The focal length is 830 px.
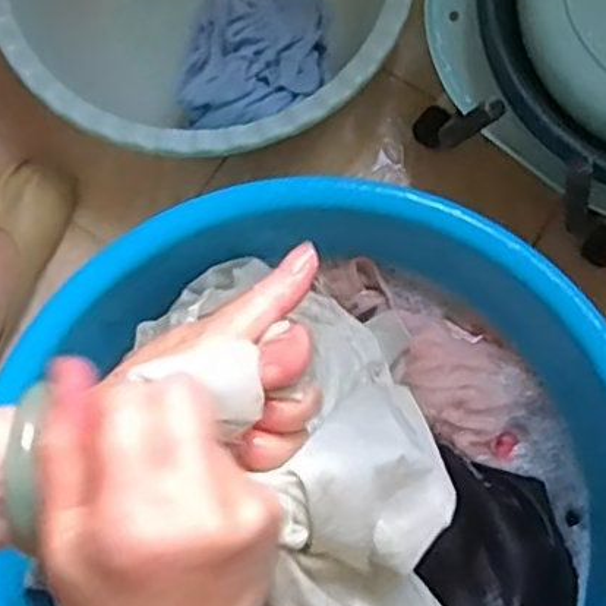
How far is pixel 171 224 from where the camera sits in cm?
62.7

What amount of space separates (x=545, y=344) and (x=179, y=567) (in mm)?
477

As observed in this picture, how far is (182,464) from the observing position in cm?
26.9

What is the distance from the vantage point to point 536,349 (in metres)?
0.674

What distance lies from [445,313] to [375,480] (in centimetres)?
32.7

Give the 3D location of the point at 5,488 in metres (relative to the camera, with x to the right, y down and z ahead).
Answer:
(-0.110, 0.068, 0.308)

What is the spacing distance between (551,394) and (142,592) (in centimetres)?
47.4

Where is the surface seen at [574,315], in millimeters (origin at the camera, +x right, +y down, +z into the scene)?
(199, 9, 603)

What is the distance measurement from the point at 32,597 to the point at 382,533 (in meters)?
0.321

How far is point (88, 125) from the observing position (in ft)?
2.270

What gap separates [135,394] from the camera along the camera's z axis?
10.85 inches

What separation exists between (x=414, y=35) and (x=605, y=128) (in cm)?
27.0

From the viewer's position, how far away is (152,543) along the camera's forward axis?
0.844 ft

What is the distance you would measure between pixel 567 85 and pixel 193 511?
48.2 cm

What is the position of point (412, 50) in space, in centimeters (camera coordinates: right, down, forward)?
(11.0, -25.3, 82.1)

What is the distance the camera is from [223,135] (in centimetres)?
68.4

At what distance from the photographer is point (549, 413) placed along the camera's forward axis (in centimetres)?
66.4

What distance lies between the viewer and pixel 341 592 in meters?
0.410
